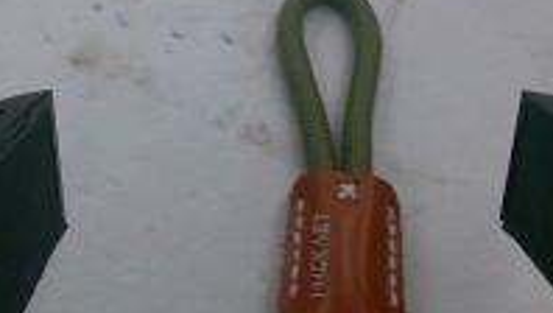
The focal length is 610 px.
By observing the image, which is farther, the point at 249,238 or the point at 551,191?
the point at 249,238

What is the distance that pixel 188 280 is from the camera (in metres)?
0.13

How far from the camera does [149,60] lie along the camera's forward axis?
16.0cm

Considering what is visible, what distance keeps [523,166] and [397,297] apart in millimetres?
37

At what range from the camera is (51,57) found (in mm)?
158

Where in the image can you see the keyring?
(342, 269)

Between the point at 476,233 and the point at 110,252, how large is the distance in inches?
3.25

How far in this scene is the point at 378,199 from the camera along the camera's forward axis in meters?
0.13

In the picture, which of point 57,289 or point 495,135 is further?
point 495,135

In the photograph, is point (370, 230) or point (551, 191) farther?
point (370, 230)

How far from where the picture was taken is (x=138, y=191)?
14.0cm

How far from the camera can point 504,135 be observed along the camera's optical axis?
158 mm

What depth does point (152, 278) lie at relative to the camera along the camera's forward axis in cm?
13.0

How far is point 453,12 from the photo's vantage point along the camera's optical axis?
0.586 ft

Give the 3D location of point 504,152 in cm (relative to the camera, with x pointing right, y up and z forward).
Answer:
(5.6, 0.1, 15.5)

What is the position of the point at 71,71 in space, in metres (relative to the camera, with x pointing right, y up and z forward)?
(-0.055, 0.023, 0.156)

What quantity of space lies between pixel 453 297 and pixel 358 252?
26mm

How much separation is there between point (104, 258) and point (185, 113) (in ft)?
0.14
